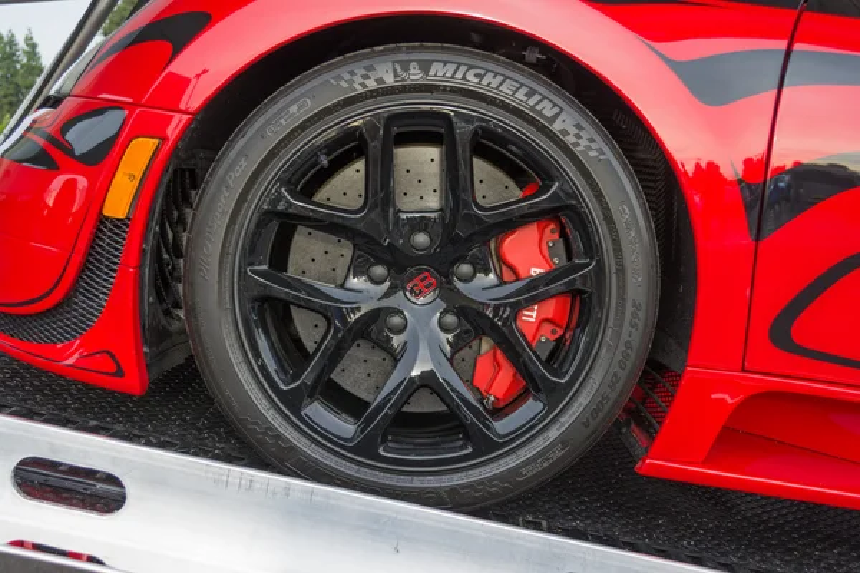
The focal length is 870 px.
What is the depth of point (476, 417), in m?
1.26
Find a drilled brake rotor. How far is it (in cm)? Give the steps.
Pixel: (337, 259)
Edges: (343, 386), (420, 145)
Size in the image = √((420 - 343)² + (386 - 145)²) = 253 px
Real size ≈ 38.2 cm
Depth = focal length × real size / size in the image = 870 × 38.2 / 253 = 131.4 cm
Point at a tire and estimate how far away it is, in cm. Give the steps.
Pixel: (495, 109)
Edges: (189, 238), (654, 311)
Size in the image = √((654 - 189)² + (311 - 238)²) = 471 px
Real size ≈ 65.5 cm
Depth = focal length × real size / size in the image = 870 × 65.5 / 471 = 121.0 cm
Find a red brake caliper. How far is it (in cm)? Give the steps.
Pixel: (535, 318)
Edges: (500, 407), (538, 186)
Size in the image = √((538 - 500)² + (407 - 186)²) = 224 px
Real size ≈ 33.5 cm
Depth = focal length × real size / size in the image = 870 × 33.5 / 224 = 130.1 cm
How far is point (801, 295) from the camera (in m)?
1.15
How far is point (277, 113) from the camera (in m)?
1.19
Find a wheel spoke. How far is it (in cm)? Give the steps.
Pixel: (304, 291)
Edges: (245, 281), (377, 298)
Size in the image = √((377 - 245)² + (298 - 281)²) = 133 px
Real size ≈ 19.0 cm
Depth = focal length × real size / size in the image = 870 × 19.0 / 133 = 124.3 cm
